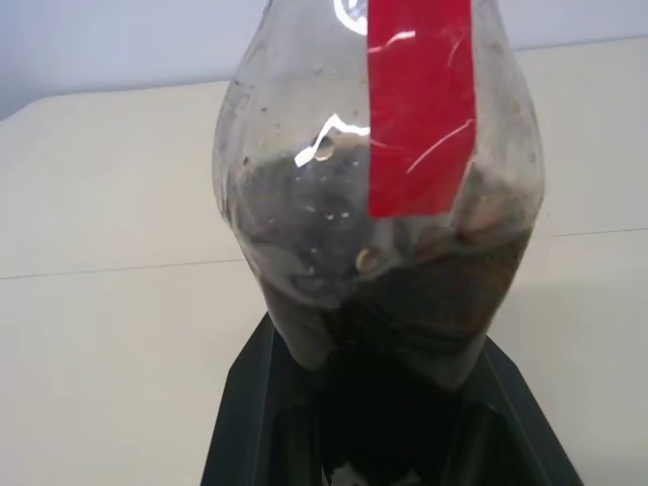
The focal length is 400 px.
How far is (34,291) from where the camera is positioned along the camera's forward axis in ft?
0.712

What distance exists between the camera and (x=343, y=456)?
6.7cm

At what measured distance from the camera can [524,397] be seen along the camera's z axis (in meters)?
0.067

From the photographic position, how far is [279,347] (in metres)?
0.070

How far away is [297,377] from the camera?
0.212ft

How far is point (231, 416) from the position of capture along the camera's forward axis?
0.060 meters

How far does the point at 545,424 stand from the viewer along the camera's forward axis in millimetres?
62

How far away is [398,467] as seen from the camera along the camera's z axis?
0.066 m

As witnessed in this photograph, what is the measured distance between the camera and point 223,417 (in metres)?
0.060
